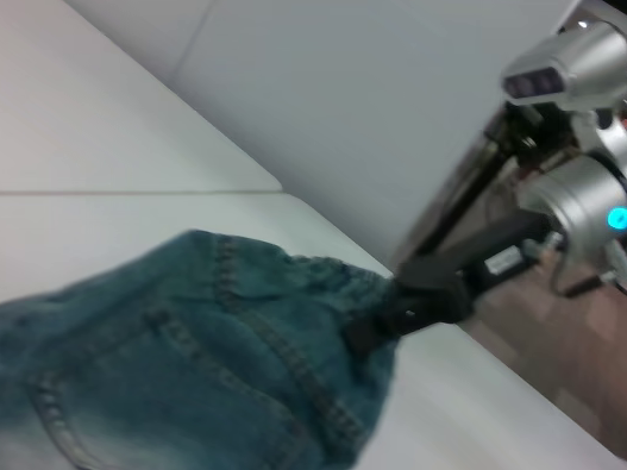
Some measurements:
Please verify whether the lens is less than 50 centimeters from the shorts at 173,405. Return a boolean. true
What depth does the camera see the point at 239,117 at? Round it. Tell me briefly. Close to 93 centimeters.
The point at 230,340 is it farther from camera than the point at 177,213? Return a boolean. false
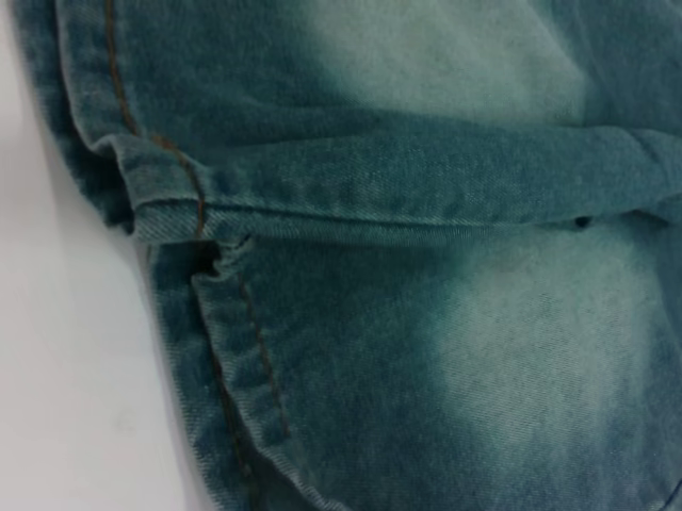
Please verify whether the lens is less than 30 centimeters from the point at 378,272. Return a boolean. true
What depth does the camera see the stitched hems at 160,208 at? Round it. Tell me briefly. Close to 14 centimeters.
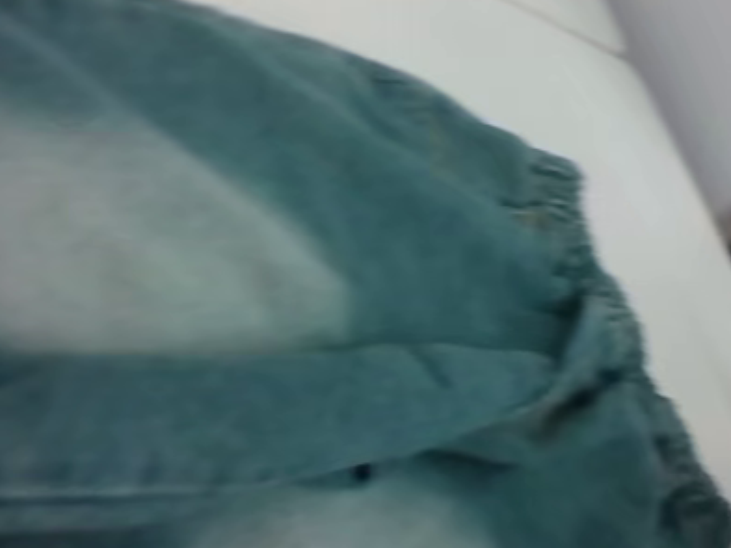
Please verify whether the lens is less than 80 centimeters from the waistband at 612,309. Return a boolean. true
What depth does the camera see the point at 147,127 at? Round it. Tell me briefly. Close to 37 centimeters.
